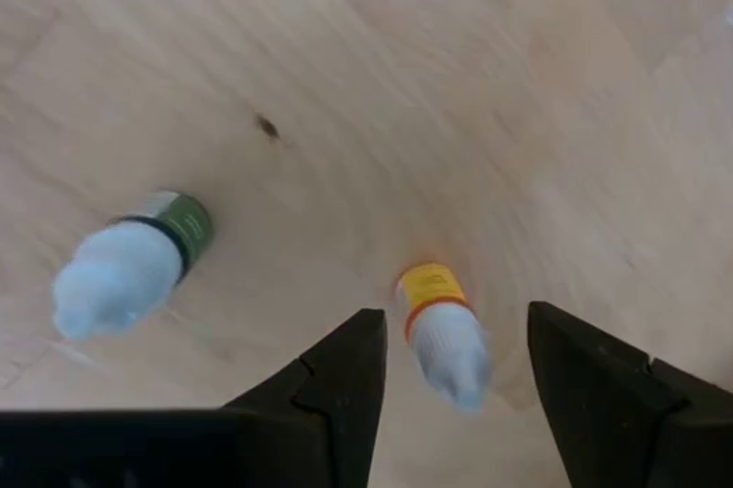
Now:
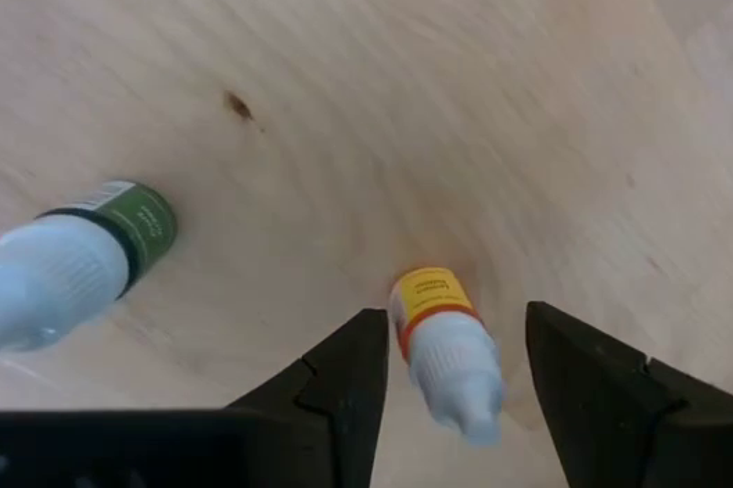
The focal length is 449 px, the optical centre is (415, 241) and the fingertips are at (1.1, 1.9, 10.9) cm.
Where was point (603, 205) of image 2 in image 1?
[583, 210]
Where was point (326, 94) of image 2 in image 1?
[341, 116]
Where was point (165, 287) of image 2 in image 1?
[203, 285]
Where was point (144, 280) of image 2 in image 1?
[188, 277]
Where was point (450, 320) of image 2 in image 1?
[446, 310]
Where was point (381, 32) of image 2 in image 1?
[387, 62]
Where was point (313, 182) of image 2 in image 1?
[330, 191]
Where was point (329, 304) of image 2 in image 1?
[341, 298]
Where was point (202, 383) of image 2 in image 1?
[233, 371]
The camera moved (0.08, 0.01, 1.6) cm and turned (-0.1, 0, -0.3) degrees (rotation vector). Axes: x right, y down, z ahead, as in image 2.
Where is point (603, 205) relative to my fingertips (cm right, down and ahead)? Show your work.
In image 1: (583, 210)
Lens distortion: small
Without the rotation = (583, 210) rotated by (0.1, 0, 0.3) degrees = (583, 210)
Shift in x = 583 - 603 = -20 px
Pixels from centre = 583 - 415 = 168 px
Depth = (focal length * move right - pixels from centre * move ahead) / shift = (449 * 0.08 - 168 * 1.6) / (-20) = (35.92 - 268.8) / (-20) = -232.88 / (-20) = 11.6 cm
Right of the camera = (x - centre x) * depth / focal length = (603 - 415) * 11.6 / 449 = 4.9 cm
Down from the camera = (y - centre y) * depth / focal length = (205 - 241) * 11.6 / 449 = -0.9 cm
From the fingertips = (right, down, depth) - fingertips = (4.9, -0.9, 11.6) - (1.1, 1.9, 10.9) = (3.8, -2.8, 0.7) cm
Would closing now pinch that exact spot? no
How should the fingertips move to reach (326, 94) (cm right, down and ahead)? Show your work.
In image 1: (341, 116)
Lens distortion: small
Without the rotation = (341, 116) rotated by (0.1, 0, 0.3) degrees = (342, 115)
Shift in y = 115 - 94 = 21 px
Pixels from centre = 115 - 241 = -126 px
Depth = (focal length * move down - pixels from centre * move ahead) / shift = (449 * 0.01 - (-126) * 1.6) / 21 = (4.49 - (-201.6)) / 21 = 206.09 / 21 = 9.8 cm
Right of the camera = (x - centre x) * depth / focal length = (326 - 415) * 9.8 / 449 = -1.9 cm
Down from the camera = (y - centre y) * depth / focal length = (94 - 241) * 9.8 / 449 = -3.2 cm
From the fingertips = (right, down, depth) - fingertips = (-1.9, -3.2, 9.8) - (1.1, 1.9, 10.9) = (-3.0, -5.1, -1.1) cm
Would closing now pinch that exact spot? no
